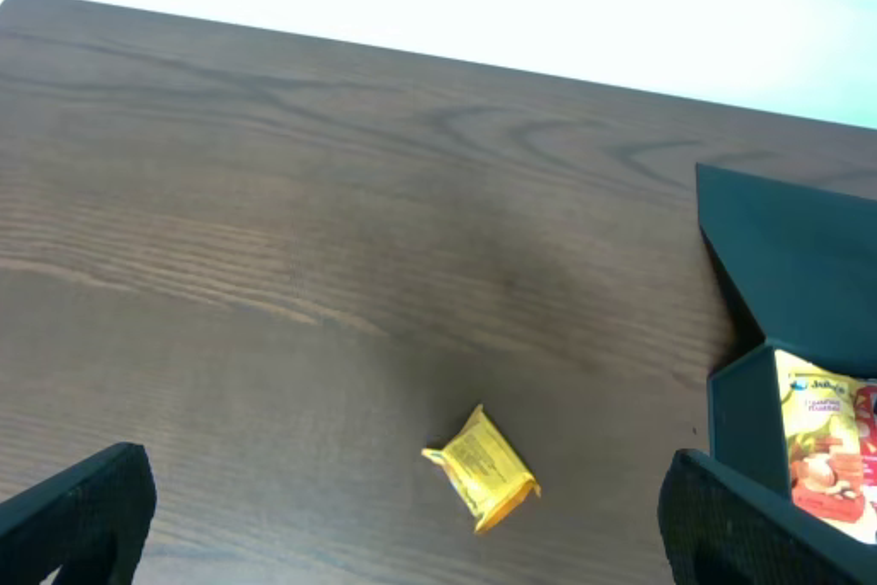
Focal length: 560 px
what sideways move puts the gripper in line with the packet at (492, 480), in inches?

2.5 right

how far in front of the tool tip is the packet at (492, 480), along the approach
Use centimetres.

21.7

